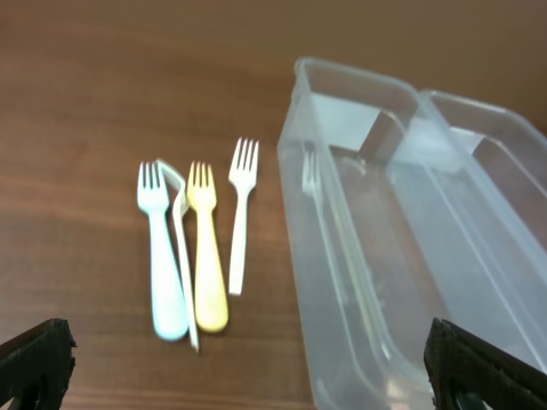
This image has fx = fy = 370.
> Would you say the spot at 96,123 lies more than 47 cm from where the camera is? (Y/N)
N
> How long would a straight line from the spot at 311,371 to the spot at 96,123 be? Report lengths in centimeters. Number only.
29.8
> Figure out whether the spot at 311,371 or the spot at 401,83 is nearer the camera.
spot at 311,371
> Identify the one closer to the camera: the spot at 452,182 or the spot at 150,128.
spot at 452,182
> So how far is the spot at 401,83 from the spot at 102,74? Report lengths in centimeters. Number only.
33.7
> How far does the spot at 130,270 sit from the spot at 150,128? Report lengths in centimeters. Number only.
17.8
